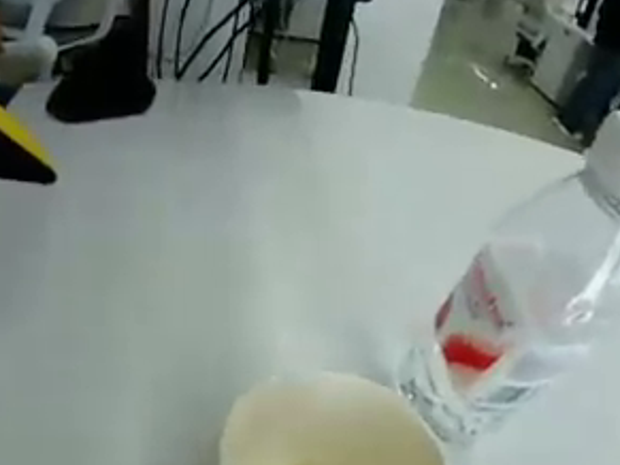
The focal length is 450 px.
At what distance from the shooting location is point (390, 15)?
1692 millimetres

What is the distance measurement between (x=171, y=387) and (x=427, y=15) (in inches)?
75.16

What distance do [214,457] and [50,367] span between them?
9.3cm

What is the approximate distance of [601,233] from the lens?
11.9 cm

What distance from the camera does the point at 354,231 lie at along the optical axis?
1.033 ft

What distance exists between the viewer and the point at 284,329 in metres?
0.239

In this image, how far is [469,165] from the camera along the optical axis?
43.9 centimetres

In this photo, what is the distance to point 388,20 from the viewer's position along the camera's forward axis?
170.4cm

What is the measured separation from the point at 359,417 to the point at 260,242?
0.566 feet

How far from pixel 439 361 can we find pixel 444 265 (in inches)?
5.80

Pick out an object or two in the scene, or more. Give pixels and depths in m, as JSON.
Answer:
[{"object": "bottle", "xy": [531, 295], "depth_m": 0.133}]

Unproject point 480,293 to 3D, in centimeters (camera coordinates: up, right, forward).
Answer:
(-2.0, 6.3, 15.5)

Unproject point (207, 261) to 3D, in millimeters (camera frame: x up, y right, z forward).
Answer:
(-17, -61, 262)

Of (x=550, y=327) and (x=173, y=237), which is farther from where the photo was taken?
(x=173, y=237)

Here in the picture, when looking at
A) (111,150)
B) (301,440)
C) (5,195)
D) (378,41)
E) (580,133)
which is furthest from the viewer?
(580,133)

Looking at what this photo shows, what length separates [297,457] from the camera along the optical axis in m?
0.114

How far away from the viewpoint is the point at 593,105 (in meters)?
2.748

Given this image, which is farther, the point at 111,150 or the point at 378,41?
the point at 378,41
